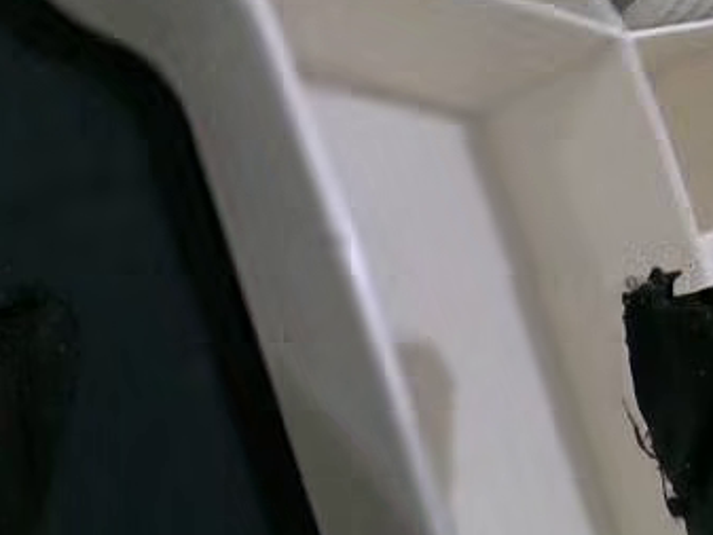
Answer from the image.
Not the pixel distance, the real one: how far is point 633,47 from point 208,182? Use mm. 81
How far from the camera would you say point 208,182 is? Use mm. 139
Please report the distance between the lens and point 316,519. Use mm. 135
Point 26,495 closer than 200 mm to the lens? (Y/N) Y.
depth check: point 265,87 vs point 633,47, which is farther point 633,47
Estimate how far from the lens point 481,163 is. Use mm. 172
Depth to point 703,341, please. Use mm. 88
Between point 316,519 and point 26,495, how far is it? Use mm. 59
